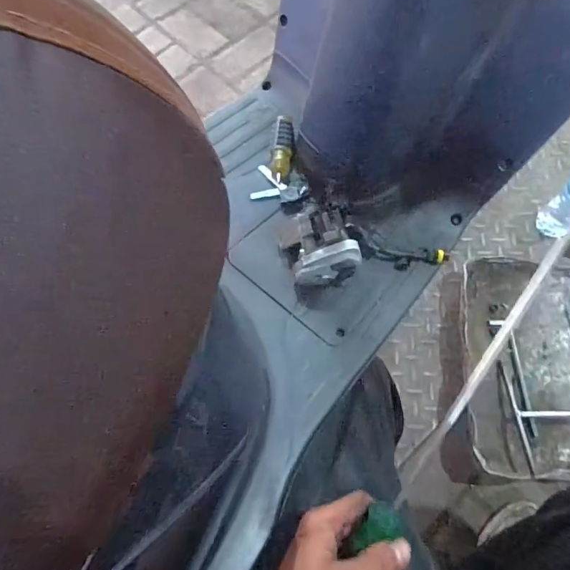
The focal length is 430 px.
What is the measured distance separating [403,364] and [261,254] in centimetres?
40.0

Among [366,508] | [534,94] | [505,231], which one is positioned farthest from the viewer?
[505,231]

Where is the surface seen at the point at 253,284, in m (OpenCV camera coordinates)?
(-0.037, 0.000, 0.503)

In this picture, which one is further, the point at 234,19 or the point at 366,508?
the point at 234,19

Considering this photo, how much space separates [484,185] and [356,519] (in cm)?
42.5

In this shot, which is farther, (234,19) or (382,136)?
(234,19)

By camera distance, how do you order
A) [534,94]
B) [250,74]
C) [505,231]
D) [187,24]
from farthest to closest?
[187,24] → [250,74] → [505,231] → [534,94]

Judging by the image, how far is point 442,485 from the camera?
71.5 centimetres

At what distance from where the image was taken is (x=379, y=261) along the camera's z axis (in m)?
0.54

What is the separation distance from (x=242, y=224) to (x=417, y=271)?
0.759ft

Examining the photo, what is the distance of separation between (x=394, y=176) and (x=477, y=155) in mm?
102

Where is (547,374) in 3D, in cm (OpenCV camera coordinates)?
(47.4, 16.1, 77.4)

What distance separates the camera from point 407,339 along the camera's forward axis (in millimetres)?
808

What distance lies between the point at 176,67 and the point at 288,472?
1045 millimetres

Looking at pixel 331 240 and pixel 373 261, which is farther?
pixel 373 261

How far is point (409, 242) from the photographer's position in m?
0.57

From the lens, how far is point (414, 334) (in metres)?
0.81

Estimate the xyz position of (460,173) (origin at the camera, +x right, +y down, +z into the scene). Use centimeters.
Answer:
(22.7, -14.4, 55.3)

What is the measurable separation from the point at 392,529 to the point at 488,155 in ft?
1.43

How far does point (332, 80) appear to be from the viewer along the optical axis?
508 mm

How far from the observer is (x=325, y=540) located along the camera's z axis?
322 mm

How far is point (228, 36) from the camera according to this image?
1155 millimetres

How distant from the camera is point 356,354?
0.49m
